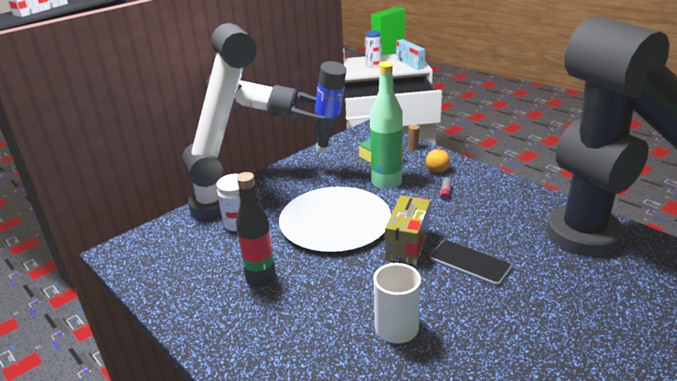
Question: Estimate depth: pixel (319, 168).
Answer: Somewhere near 4.8 ft.

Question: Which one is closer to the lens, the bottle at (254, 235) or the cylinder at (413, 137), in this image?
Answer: The bottle is the nearer one.

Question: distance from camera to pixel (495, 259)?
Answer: Around 3.6 ft.

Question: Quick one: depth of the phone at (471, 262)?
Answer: The phone at (471, 262) sits about 3.6 ft away.

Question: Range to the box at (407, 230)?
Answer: The depth is 3.6 ft.

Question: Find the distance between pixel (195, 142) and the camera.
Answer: Maybe 4.0 ft.

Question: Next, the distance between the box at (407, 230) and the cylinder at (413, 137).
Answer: About 1.6 ft.

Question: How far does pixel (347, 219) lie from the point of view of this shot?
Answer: I'd say 4.1 ft.

